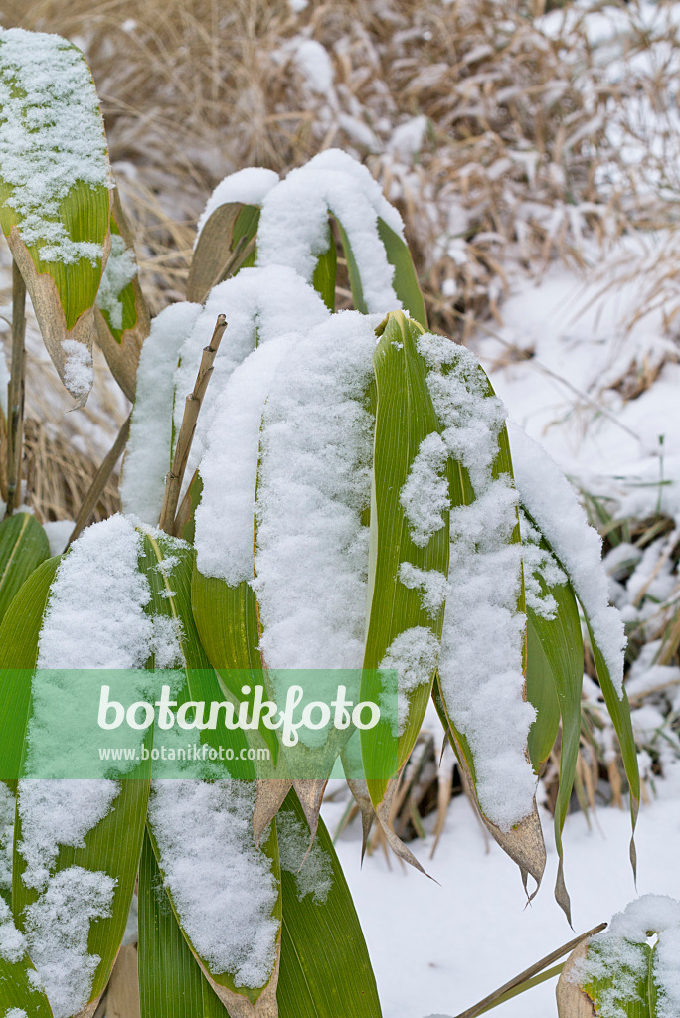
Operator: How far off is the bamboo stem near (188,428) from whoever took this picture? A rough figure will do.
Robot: 52 centimeters
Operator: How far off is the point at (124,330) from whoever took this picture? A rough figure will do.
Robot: 65 centimeters
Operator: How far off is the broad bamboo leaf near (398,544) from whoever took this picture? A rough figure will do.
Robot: 42 centimeters
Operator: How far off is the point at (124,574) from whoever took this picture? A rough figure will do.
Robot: 49 centimeters
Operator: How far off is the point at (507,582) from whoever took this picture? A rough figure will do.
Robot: 44 centimeters
